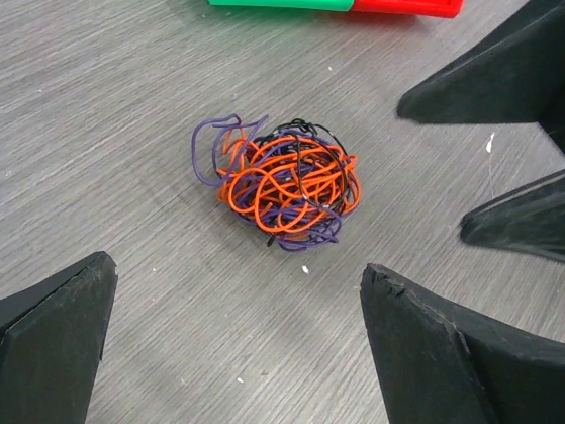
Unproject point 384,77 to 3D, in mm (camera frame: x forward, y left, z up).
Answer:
(384, -87, 115)

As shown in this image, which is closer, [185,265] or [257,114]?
[185,265]

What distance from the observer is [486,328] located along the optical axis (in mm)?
90

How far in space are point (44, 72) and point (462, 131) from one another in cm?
33.6

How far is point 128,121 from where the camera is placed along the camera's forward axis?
270 mm

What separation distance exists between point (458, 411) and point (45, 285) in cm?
9.8

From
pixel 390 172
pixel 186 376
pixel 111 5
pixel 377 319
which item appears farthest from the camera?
pixel 390 172

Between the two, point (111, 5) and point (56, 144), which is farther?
point (111, 5)

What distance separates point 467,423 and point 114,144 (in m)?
0.240

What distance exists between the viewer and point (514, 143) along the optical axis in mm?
424

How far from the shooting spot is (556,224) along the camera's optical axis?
157 mm

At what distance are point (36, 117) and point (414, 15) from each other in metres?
0.358

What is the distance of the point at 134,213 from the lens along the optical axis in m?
0.251

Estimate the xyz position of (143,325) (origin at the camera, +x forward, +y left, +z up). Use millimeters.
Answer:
(230, 76, -61)

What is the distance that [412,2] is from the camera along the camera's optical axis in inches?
15.00

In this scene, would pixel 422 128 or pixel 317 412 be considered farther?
pixel 422 128

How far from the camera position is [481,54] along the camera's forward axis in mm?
198

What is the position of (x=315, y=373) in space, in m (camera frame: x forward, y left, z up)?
(0.261, -0.019, -0.096)

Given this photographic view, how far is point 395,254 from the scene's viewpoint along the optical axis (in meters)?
0.318

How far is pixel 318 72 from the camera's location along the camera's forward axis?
0.354 m

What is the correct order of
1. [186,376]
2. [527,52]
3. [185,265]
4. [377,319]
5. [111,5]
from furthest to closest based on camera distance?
[111,5]
[185,265]
[186,376]
[527,52]
[377,319]

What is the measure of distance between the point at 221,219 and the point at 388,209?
5.12 inches
